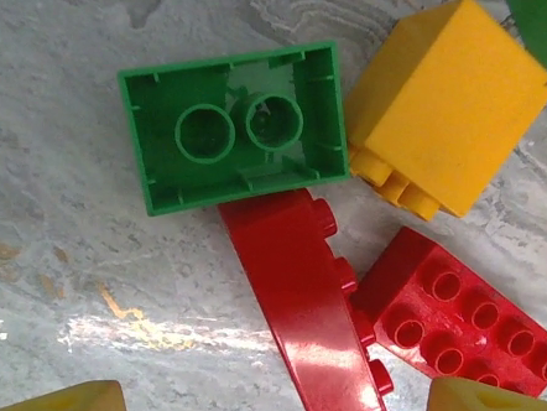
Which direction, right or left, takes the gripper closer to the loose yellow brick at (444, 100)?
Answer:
right
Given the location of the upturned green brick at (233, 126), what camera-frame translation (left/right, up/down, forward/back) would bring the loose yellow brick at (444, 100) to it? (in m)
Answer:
0.047m left, 0.005m down, 0.003m forward
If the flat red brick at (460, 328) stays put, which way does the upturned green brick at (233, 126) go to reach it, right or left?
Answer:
right
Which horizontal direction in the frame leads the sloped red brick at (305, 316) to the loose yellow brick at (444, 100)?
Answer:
right
